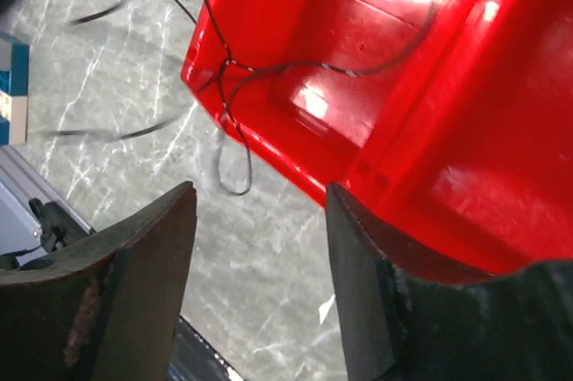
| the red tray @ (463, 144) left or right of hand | Right |
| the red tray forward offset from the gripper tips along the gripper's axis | 2 inches |
